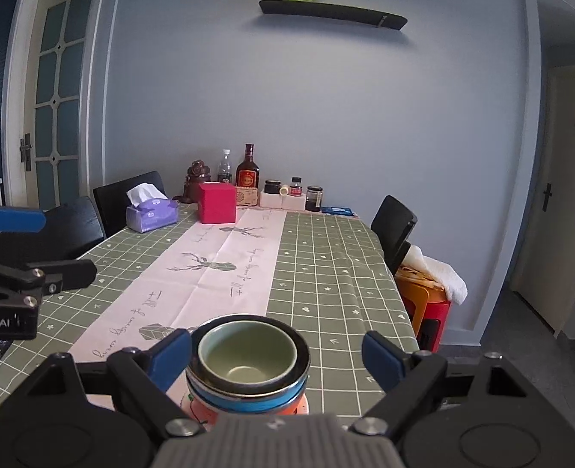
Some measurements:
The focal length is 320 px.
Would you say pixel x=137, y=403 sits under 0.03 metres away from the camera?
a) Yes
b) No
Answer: b)
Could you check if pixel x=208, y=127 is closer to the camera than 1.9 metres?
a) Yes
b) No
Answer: a)
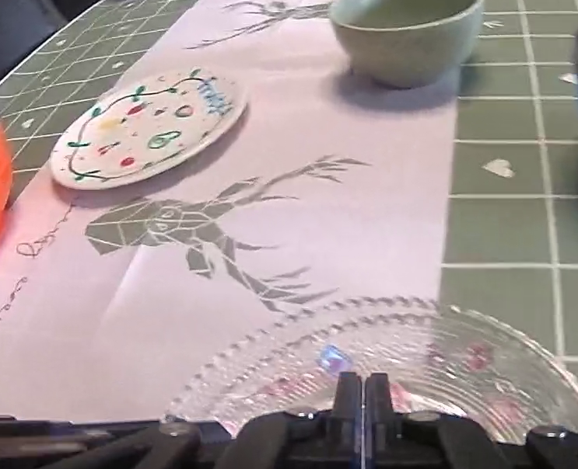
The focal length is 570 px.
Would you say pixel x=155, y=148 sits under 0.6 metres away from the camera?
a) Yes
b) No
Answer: a)
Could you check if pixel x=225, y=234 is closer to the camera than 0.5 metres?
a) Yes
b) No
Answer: a)
